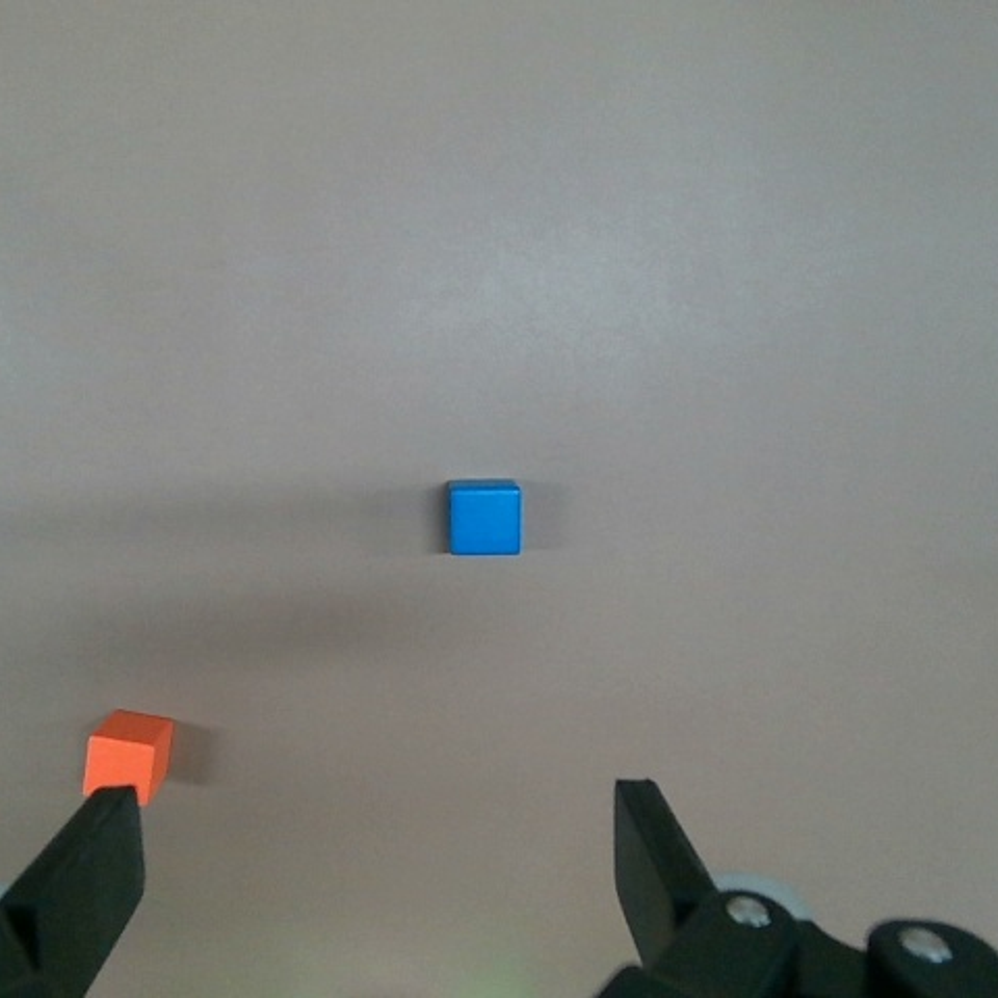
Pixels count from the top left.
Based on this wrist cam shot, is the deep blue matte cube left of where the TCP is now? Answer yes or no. No.
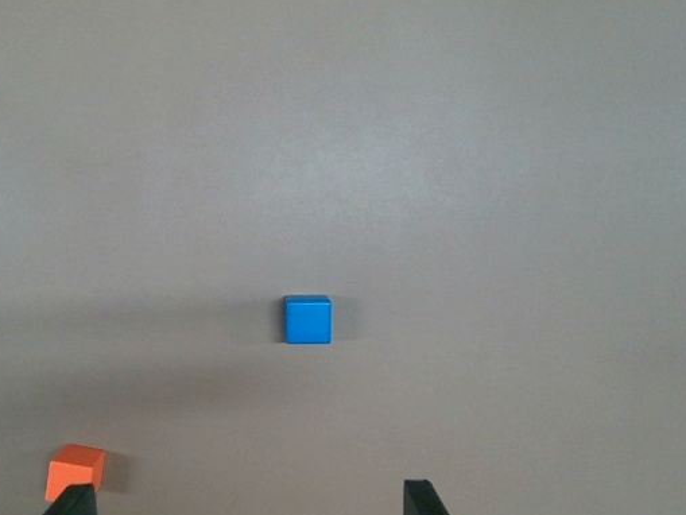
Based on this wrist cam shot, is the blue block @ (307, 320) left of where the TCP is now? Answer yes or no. No.
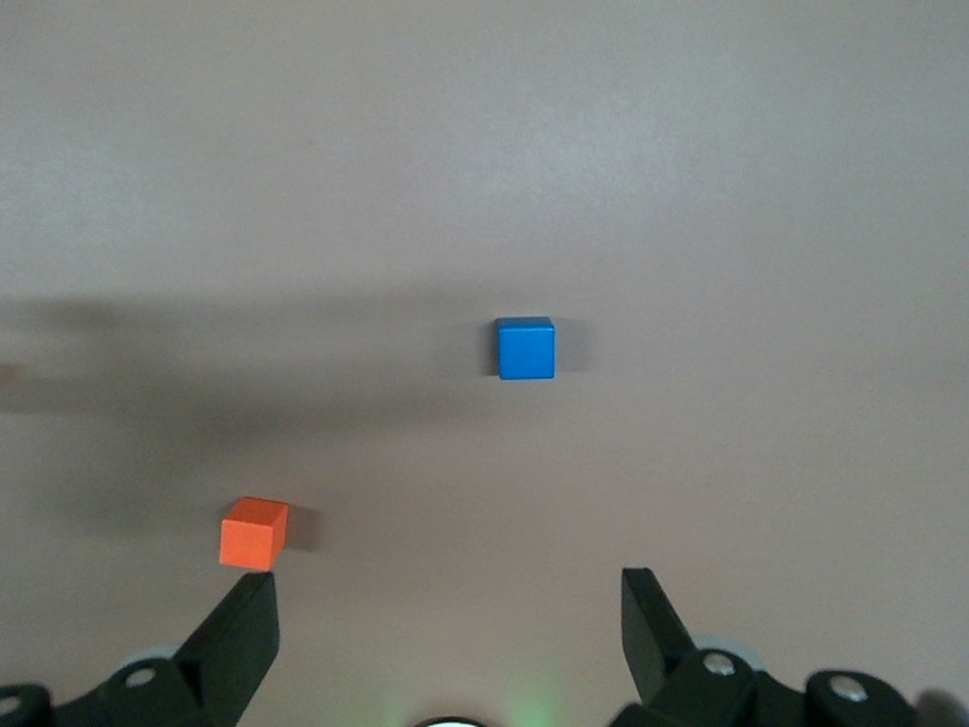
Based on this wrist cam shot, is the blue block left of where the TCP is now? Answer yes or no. No.
